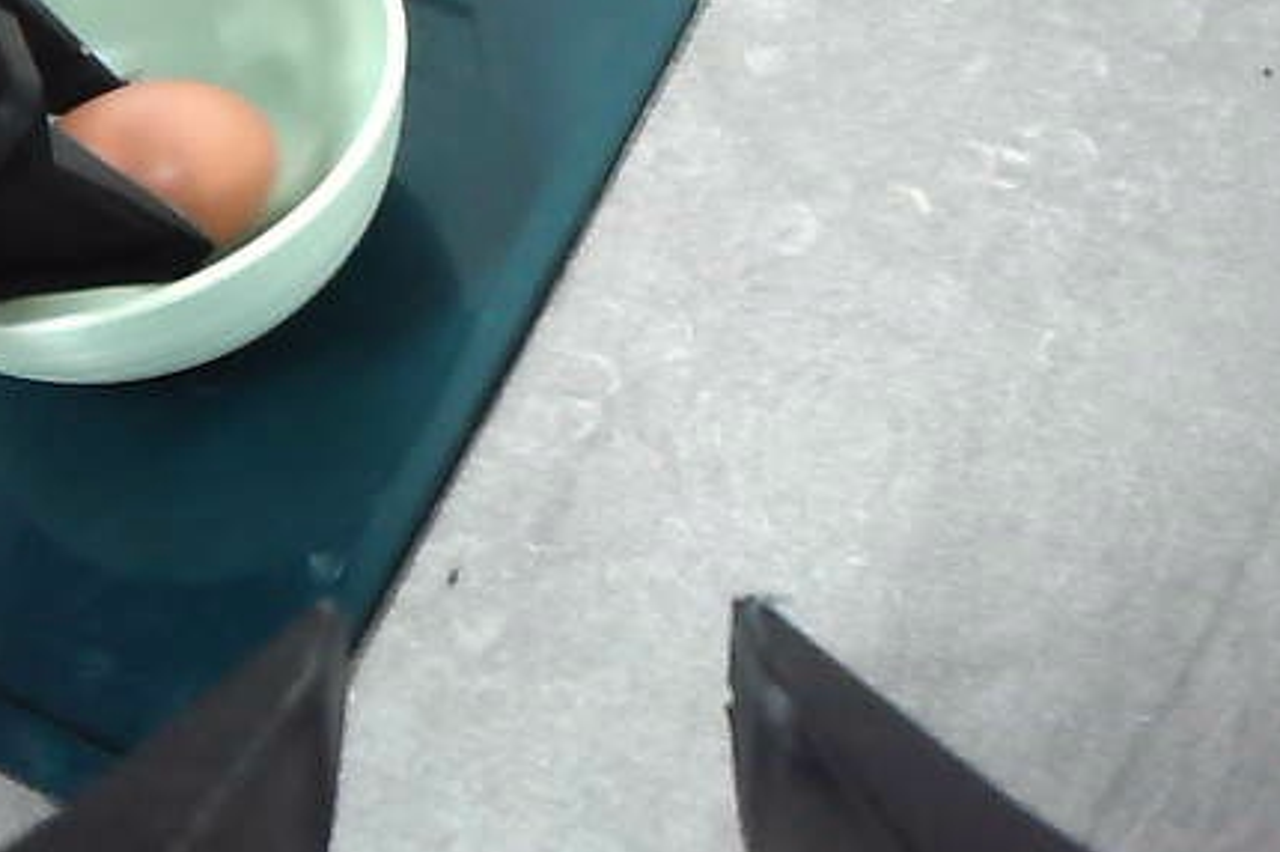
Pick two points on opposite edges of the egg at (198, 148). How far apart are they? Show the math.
Real span ≈ 3.9 cm
Endpoints: (116, 86), (266, 199)
Span in pixels = √((266 - 116)² + (199 - 86)²) = 188 px
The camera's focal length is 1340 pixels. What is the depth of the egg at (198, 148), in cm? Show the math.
Depth = focal length × real span / span in pixels = 1340 × 3.9 / 188 = 27.8 cm
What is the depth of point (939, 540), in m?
0.279
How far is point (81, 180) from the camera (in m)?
0.248
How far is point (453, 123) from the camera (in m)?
0.348
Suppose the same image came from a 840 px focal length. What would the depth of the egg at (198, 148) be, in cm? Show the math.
Depth = focal length × real span / span in pixels = 840 × 3.9 / 188 = 17.4 cm
